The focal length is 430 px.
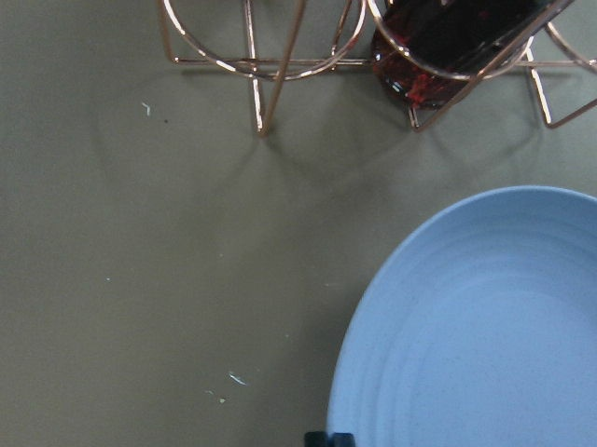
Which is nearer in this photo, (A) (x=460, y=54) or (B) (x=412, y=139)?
(A) (x=460, y=54)

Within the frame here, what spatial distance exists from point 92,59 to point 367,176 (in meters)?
0.157

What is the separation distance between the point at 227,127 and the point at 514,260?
161 millimetres

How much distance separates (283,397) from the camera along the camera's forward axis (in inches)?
8.12

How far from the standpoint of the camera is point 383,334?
187mm

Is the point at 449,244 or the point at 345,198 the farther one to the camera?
the point at 345,198

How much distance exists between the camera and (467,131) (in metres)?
0.259

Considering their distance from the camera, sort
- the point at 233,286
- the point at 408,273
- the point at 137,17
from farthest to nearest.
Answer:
the point at 137,17 → the point at 233,286 → the point at 408,273

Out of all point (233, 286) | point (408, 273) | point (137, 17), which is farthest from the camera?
point (137, 17)

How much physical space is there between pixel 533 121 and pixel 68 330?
0.284 meters

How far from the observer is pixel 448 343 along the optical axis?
201 mm

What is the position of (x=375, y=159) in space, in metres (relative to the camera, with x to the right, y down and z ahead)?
(0.043, -0.037, 0.243)

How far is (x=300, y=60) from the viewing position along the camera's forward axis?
24.6 centimetres

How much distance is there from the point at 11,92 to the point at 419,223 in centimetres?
22.0

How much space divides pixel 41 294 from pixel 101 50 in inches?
5.01

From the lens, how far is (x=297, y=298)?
0.218m

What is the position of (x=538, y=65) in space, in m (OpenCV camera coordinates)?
(0.154, -0.103, 0.278)

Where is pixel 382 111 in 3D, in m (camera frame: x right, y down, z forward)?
(0.049, -0.067, 0.251)

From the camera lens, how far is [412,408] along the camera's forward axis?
7.45 inches

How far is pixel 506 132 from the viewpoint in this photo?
10.43 inches

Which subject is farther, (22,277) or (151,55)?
(151,55)

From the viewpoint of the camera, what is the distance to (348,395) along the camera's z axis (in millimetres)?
173

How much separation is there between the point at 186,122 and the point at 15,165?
0.083 m
